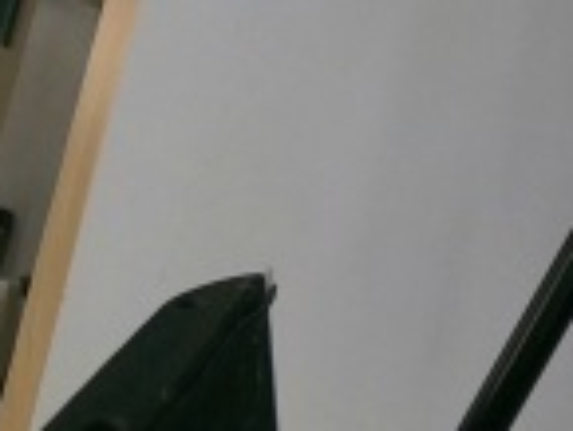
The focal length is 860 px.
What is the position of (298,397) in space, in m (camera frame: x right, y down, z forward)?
(0.005, 0.064, 0.303)

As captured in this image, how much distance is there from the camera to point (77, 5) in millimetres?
2333

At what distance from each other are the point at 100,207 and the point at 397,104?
0.21 metres

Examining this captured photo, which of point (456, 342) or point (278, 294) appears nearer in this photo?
point (456, 342)

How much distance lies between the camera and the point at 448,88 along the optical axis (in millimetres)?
286

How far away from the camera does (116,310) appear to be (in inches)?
16.61

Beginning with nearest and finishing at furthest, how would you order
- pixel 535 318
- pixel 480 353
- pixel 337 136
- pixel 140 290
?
pixel 535 318
pixel 480 353
pixel 337 136
pixel 140 290

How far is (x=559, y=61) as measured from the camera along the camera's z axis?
25.1 centimetres

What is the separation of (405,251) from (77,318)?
223 mm

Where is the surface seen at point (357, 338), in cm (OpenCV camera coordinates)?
(2.4, 4.1, 28.7)

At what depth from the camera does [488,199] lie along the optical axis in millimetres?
258

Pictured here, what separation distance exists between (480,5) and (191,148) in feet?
0.55

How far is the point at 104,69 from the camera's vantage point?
0.56 meters

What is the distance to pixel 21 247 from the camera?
217.8 centimetres

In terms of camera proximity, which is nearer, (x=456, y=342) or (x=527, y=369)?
(x=527, y=369)

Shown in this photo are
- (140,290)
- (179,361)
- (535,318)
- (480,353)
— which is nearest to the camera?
(179,361)

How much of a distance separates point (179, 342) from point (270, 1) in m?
0.32

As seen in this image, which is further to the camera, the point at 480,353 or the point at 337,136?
the point at 337,136

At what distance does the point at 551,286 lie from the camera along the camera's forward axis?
0.10 meters

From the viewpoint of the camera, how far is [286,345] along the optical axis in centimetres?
31.6

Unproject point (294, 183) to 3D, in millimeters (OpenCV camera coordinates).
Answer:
(5, -12, 340)

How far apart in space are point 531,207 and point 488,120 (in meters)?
0.04

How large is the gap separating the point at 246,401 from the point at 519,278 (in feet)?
0.53
